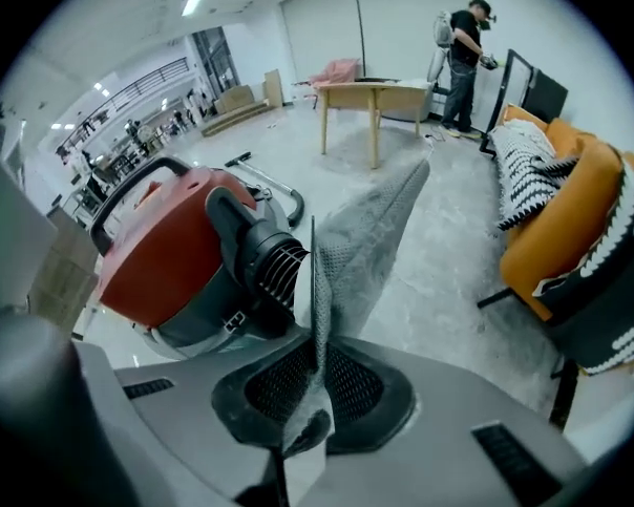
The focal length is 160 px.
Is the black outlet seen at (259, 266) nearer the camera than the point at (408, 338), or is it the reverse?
The black outlet seen at (259, 266) is nearer the lens.
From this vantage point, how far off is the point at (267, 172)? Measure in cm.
Roughly 102.2 cm.
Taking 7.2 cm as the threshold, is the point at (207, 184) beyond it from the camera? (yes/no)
Yes
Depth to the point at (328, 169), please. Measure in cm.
Depth: 92.3 cm.
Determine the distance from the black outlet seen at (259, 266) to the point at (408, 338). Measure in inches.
Best guess: 18.6 in.
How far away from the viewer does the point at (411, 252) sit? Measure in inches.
Estimated at 21.0 in.
